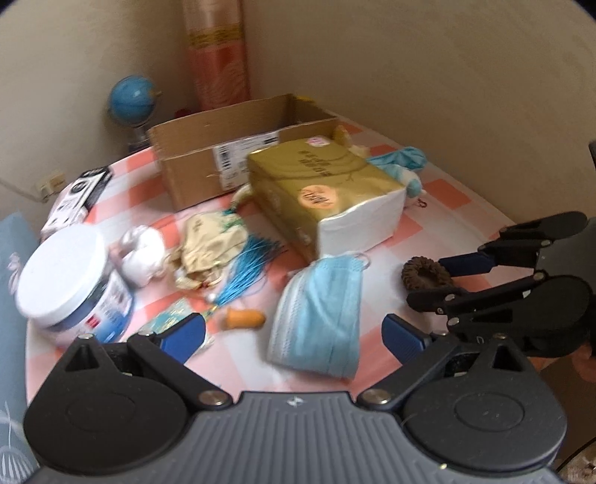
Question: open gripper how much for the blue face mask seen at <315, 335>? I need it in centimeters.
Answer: 5.4 cm

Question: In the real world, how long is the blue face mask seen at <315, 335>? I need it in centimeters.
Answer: 8.0 cm

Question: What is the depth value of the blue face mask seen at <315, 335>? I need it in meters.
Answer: 0.170 m

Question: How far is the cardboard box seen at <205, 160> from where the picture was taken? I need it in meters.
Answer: 0.272 m

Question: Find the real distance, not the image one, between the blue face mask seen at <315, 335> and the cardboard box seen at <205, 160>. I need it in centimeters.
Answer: 21.0 cm

